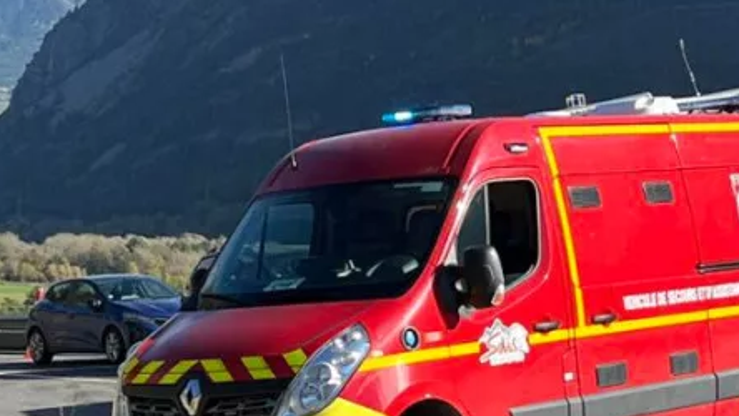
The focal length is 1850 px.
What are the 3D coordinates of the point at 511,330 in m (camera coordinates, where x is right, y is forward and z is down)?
(0.79, 10.30, 0.68)

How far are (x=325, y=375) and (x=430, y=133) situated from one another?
201 cm

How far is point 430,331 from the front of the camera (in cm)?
985

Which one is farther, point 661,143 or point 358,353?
point 661,143

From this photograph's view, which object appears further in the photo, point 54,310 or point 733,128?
point 54,310

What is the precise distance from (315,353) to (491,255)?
1.11m

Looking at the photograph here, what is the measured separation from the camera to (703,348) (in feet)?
38.2

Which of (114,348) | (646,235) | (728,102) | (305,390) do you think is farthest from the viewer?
(114,348)

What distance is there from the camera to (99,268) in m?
77.1

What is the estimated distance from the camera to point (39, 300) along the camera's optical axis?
30783 mm

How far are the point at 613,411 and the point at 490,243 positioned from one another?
1.31m

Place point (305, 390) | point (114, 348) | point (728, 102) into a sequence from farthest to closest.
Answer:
point (114, 348) → point (728, 102) → point (305, 390)

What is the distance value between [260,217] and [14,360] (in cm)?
2359

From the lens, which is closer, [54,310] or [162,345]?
[162,345]

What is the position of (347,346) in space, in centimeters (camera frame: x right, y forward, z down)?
(-11, 949, 71)

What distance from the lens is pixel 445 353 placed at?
988cm

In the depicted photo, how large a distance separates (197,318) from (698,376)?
3.26 m

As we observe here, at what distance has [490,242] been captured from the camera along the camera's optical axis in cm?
1054

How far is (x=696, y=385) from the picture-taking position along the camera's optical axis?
37.9 ft

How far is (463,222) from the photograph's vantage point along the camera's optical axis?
34.0ft

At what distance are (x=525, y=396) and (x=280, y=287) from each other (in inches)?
59.1

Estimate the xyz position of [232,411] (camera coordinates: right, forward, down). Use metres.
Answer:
(-0.70, 9.58, 1.05)

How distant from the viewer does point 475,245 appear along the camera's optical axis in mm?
10409
